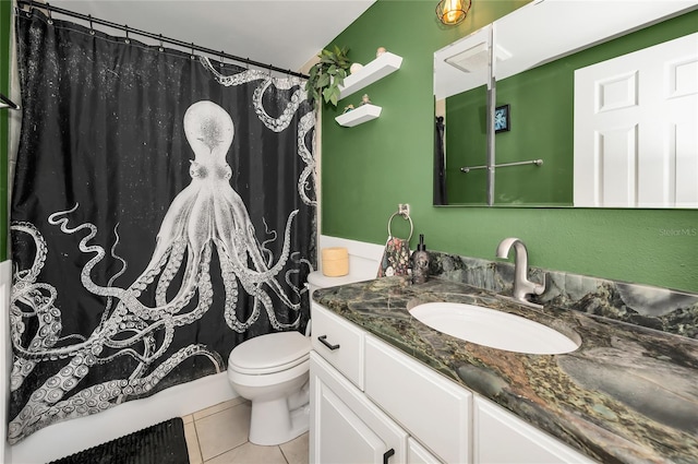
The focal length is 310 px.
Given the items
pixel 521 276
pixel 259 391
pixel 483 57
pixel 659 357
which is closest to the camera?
pixel 659 357

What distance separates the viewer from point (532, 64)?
1095 mm

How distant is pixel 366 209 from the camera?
73.9 inches

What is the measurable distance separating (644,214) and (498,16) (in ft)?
2.88

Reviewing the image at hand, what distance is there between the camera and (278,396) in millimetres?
1618

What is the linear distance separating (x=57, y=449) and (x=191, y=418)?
59cm

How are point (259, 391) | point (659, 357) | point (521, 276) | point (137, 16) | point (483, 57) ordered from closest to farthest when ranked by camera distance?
point (659, 357)
point (521, 276)
point (483, 57)
point (259, 391)
point (137, 16)

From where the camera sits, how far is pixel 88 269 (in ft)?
5.12

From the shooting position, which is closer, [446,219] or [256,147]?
[446,219]

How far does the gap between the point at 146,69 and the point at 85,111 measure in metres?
0.38

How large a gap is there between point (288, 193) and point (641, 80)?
1.78 m

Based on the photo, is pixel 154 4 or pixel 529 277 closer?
pixel 529 277

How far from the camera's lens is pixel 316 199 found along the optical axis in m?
2.27

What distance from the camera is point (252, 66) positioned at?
2287 millimetres

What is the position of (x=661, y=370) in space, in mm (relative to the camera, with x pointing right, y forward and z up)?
(609, 602, -270)

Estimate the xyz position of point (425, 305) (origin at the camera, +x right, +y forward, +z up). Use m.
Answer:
(0.26, 1.05, -0.25)

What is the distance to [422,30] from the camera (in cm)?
147

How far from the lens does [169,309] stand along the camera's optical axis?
5.81 feet

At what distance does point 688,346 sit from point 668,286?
0.57 feet

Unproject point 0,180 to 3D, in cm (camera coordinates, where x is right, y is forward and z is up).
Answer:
(-148, 131, 22)

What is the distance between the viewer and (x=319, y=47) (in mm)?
2160

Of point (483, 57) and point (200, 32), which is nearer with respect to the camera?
point (483, 57)

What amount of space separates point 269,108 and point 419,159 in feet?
3.67
